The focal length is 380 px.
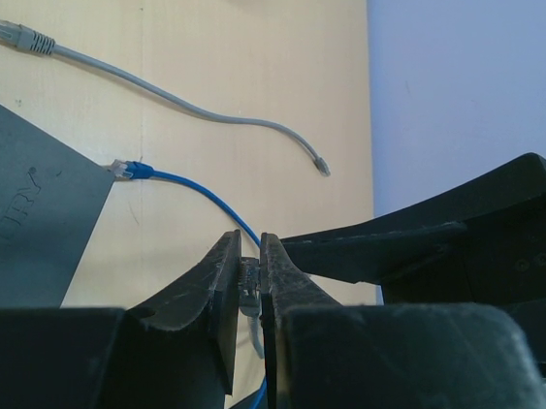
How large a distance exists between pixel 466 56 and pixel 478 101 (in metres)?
0.094

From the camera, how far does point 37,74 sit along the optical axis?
10.08 inches

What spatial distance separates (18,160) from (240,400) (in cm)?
34.5

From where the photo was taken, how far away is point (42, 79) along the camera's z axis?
259mm

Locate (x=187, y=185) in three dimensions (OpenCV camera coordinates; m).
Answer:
(-0.084, -0.019, 0.371)

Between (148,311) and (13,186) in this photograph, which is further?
(13,186)

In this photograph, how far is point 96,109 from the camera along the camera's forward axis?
29.3 cm

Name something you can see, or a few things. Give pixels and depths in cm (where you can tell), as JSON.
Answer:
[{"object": "grey plug", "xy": [251, 285]}, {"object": "loose grey cable", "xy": [214, 116]}, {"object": "blue plug", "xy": [131, 170], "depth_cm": 29.6}]

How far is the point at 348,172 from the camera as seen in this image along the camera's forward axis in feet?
2.340

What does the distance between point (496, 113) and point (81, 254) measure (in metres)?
0.750

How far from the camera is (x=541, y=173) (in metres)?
0.150

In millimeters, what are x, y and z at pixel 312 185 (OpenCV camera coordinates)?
(61, -30, 591)

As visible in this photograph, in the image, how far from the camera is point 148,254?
0.332 metres

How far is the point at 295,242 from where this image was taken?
0.172 metres

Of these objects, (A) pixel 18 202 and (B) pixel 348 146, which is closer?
(A) pixel 18 202

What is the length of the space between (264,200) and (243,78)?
0.151 meters

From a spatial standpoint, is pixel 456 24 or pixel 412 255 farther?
pixel 456 24

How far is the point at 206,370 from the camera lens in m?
0.062
